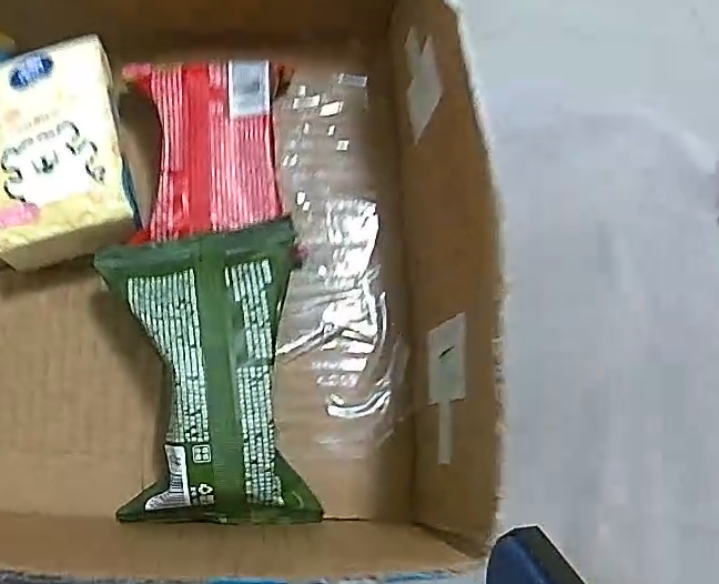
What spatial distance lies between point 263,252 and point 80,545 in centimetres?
13.8

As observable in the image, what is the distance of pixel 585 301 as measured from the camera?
1.127 feet

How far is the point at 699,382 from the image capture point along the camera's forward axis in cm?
34.4

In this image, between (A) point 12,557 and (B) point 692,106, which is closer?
(A) point 12,557

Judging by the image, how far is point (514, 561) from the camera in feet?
0.335

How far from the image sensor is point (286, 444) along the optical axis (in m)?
0.298

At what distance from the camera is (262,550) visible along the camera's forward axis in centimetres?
22.2

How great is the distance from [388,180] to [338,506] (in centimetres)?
15.6

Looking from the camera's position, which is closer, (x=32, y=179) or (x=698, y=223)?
(x=32, y=179)

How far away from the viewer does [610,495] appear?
0.320 metres

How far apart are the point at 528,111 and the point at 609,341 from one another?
0.428ft

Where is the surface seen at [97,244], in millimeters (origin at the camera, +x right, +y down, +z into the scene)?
(-118, -22, 294)

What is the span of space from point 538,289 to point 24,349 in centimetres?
25.3

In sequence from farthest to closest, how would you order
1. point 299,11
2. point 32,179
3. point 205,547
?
1. point 299,11
2. point 32,179
3. point 205,547

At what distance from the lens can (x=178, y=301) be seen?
0.264 meters

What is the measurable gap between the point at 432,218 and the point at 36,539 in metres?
0.204

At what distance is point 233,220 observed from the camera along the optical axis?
29.2 cm

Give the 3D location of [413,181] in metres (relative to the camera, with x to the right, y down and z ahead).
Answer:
(0.026, -0.051, 0.315)

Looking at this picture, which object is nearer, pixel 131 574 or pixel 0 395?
pixel 131 574

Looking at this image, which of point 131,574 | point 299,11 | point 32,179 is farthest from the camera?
point 299,11

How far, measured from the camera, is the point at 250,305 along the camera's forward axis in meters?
0.268

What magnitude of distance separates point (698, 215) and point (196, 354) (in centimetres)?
29.9

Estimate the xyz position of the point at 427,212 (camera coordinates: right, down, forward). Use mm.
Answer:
(30, -34, 294)
